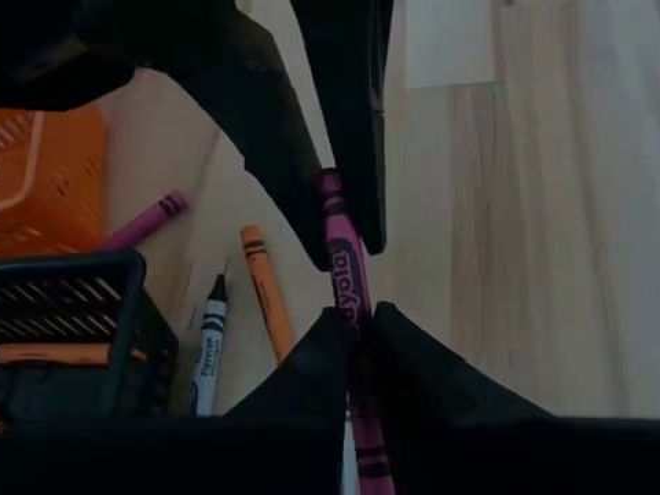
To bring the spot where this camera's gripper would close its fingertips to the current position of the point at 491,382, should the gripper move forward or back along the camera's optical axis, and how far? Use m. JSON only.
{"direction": "back", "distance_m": 0.041}

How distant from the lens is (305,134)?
0.124 metres

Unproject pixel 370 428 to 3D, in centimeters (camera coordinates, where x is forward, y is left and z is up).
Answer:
(9.4, -0.9, -3.8)

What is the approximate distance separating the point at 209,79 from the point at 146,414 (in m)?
0.104

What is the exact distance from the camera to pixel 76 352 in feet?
0.567

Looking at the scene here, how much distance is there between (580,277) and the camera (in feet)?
0.512

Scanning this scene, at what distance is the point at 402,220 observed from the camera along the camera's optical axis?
0.181 metres

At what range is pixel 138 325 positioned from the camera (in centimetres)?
13.1

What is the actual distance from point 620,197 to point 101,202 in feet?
0.749

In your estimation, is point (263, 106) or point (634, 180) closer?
point (263, 106)

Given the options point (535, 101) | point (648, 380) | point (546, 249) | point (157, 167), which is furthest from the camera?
point (157, 167)

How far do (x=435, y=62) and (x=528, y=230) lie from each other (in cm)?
10.0

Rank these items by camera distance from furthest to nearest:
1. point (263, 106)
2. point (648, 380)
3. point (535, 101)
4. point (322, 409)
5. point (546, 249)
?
1. point (535, 101)
2. point (546, 249)
3. point (648, 380)
4. point (263, 106)
5. point (322, 409)

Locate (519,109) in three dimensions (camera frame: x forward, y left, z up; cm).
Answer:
(19.5, -8.2, 6.0)

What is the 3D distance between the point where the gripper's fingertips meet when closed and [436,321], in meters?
0.059

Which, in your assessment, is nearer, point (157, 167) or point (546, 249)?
point (546, 249)

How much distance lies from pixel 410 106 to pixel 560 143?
0.066 metres

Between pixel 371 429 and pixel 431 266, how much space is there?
86 millimetres

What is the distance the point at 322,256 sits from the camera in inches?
4.56

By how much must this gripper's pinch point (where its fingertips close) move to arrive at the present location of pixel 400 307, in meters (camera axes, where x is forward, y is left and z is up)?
(0.055, -0.019, -0.003)

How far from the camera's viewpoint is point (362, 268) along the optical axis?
0.106 metres

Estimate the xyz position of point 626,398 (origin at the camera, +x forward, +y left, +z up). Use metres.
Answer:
(0.137, -0.090, -0.046)

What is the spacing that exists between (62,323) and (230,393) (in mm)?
72

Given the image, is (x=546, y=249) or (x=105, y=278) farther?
(x=546, y=249)

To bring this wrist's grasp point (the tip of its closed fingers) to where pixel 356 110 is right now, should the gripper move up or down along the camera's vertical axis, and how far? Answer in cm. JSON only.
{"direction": "up", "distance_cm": 5.0}

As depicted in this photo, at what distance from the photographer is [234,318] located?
0.176m

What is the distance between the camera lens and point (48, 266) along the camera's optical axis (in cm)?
14.1
